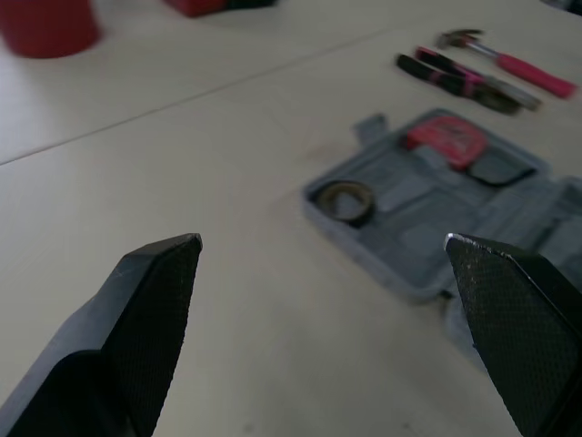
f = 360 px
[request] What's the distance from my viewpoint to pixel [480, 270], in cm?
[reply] 8.6 cm.
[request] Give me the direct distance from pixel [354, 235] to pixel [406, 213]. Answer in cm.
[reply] 5.9 cm.
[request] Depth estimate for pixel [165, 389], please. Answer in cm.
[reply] 7.5 cm.
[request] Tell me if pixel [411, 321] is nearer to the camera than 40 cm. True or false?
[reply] True.
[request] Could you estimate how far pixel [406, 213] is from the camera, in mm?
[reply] 276 mm.
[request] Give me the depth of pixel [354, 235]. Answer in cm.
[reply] 24.3 cm.
